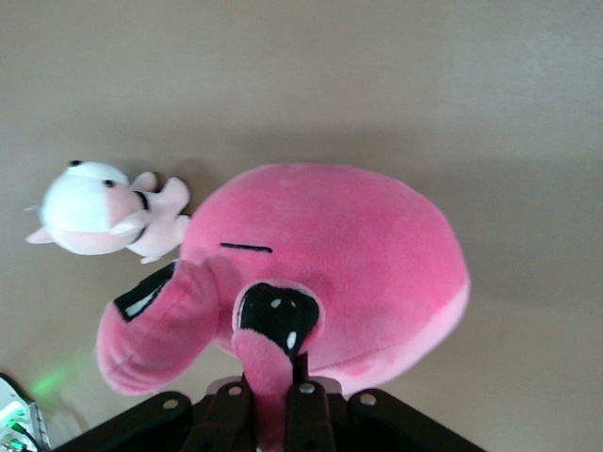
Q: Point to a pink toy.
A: x=330, y=263
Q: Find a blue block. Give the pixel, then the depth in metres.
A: can't see any blue block
